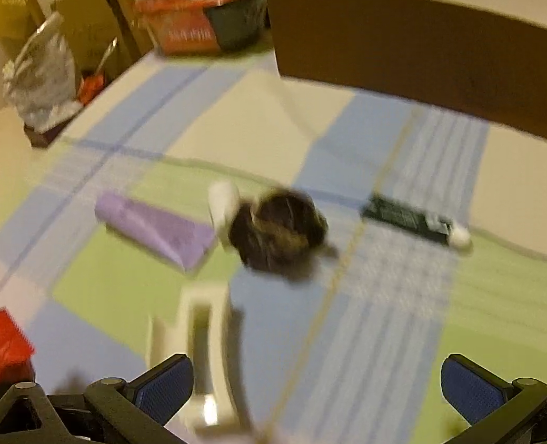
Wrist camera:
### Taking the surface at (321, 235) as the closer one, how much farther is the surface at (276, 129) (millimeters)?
125 mm

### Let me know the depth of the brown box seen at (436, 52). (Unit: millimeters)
322 mm

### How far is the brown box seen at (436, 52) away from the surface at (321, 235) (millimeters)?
218 mm

